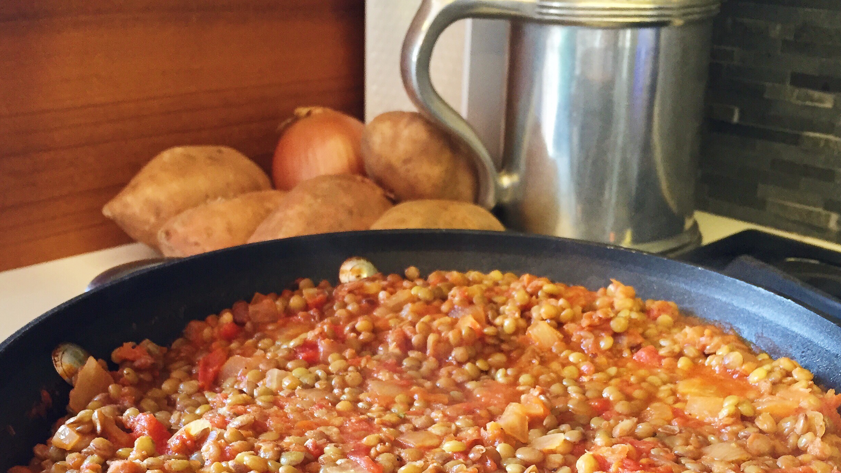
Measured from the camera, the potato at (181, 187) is 74 centimetres away.
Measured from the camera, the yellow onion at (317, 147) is 79 centimetres away.
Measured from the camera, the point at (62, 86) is 73 centimetres away.
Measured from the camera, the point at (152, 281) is 61 centimetres away.
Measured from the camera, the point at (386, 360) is 60 centimetres away.
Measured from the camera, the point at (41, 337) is 55 centimetres away.
